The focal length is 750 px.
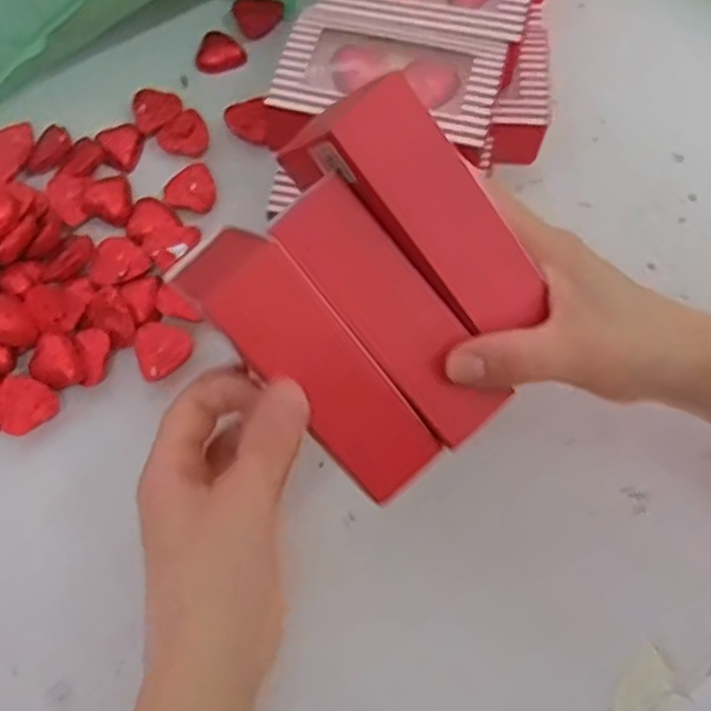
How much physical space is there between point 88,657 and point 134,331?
171 mm

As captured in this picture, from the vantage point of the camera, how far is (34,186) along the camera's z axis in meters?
0.454

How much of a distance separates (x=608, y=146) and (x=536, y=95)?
63 mm

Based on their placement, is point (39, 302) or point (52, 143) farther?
point (52, 143)

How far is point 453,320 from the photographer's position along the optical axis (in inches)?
11.99

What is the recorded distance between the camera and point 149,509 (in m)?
0.284

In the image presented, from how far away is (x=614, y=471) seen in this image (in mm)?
397

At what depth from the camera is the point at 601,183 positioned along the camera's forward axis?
475mm

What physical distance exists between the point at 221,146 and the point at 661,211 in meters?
0.270

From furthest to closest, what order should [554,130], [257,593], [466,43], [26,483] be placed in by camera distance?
[554,130] > [466,43] > [26,483] > [257,593]

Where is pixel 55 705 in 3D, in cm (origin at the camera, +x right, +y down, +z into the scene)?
(-14.4, 16.8, 34.2)

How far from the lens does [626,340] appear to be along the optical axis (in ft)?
1.000

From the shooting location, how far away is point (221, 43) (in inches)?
19.95

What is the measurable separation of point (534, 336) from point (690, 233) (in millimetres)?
216

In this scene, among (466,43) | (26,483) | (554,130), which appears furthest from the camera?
(554,130)

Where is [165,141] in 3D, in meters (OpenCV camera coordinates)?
(-0.120, -0.133, 0.467)

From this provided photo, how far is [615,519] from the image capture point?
1.287ft

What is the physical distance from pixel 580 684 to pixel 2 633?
0.919 ft

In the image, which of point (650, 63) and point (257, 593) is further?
point (650, 63)

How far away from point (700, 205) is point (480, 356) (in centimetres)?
24.9

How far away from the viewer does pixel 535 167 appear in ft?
1.573

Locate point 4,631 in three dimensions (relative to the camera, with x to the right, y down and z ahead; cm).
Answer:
(-17.3, 13.6, 35.1)

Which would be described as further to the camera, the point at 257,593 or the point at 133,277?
the point at 133,277
